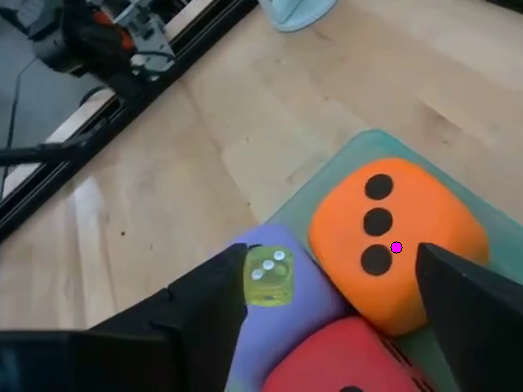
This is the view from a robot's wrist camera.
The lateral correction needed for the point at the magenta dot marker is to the right.
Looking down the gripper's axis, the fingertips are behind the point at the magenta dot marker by 6.3 centimeters.
